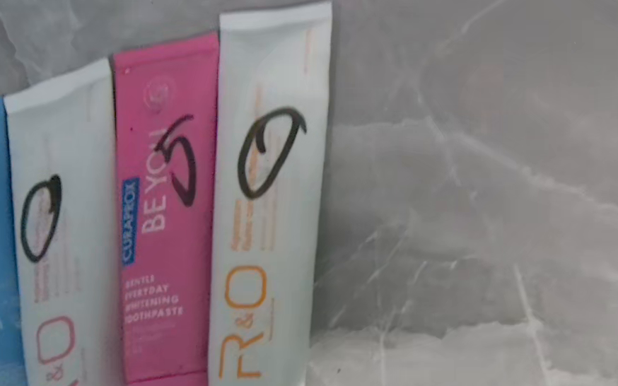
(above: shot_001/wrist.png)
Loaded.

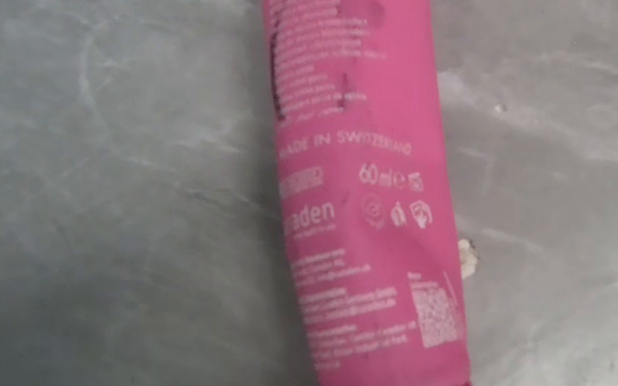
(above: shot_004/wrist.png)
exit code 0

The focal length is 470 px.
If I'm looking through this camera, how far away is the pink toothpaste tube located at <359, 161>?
9.0 centimeters
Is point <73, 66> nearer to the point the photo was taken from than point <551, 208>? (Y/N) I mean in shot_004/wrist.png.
N
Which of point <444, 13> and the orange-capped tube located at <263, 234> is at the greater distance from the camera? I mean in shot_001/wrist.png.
Point <444, 13>
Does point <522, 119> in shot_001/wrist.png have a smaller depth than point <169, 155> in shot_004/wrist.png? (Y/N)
N
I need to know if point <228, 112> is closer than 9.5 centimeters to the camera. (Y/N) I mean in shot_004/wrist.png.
N
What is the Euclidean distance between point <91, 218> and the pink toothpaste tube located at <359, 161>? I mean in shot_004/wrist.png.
6.4 centimeters
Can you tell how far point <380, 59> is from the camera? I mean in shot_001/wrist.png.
20.5 centimeters
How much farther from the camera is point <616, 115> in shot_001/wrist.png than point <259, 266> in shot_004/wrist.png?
6.2 centimeters
